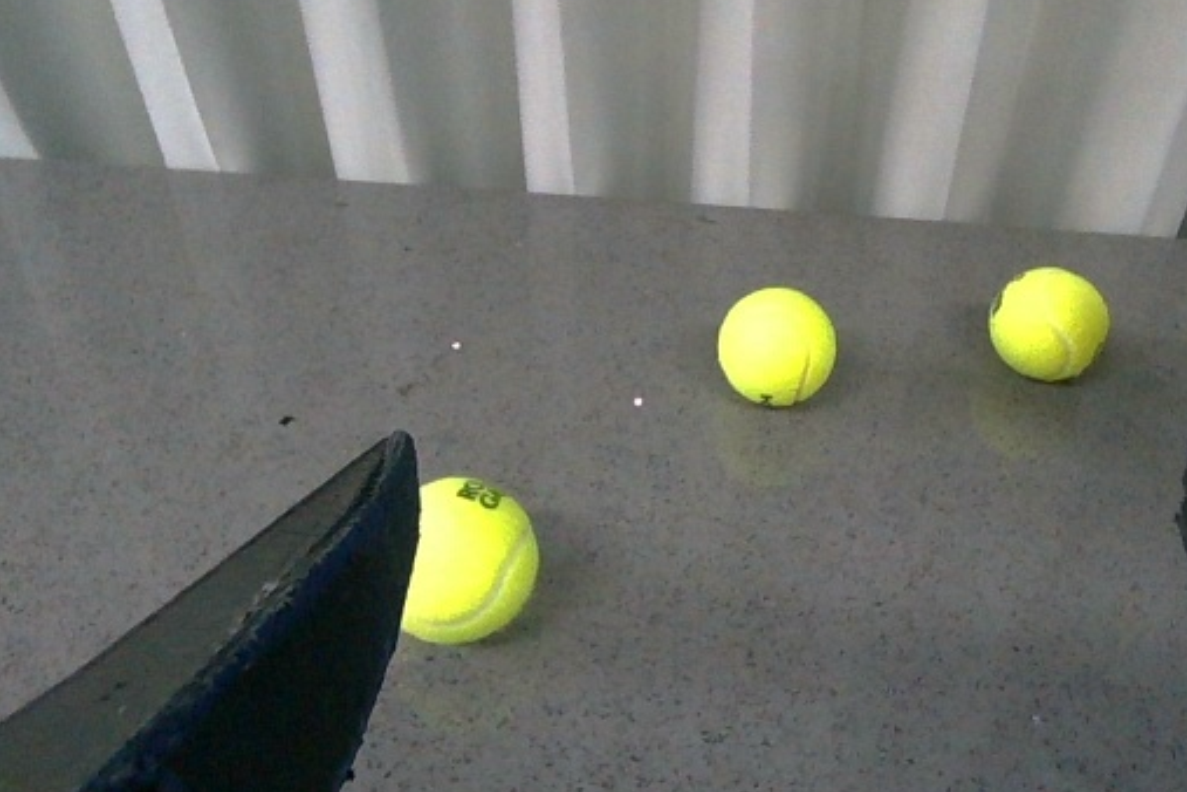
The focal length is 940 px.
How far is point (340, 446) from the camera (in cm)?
49.0
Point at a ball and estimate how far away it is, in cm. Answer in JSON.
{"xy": [476, 565], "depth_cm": 36.7}
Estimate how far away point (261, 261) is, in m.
0.64
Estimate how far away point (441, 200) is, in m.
0.74
